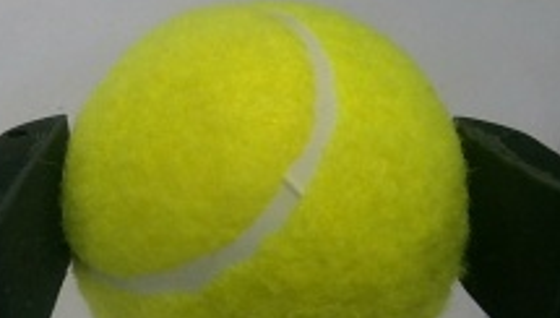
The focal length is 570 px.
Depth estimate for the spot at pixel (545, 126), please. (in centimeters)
25.1 centimeters.

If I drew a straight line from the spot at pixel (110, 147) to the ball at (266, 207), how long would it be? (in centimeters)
2.8 centimeters.

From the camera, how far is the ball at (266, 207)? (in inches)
3.1 inches.

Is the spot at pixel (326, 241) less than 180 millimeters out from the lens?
Yep.

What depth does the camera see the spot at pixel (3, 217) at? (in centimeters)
7.3 centimeters.

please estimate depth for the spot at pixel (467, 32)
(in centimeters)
27.1 centimeters.

